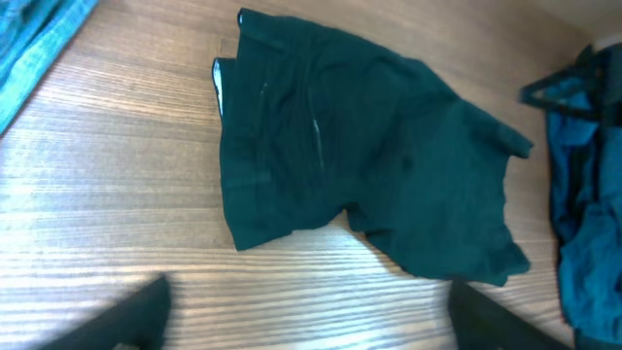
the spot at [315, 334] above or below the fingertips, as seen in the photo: Below
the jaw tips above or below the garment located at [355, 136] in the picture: Below
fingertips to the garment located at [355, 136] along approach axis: 30.4 centimeters
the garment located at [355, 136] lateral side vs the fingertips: Right
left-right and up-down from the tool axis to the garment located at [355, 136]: 5.4 centimeters to the right, then 5.7 centimeters down
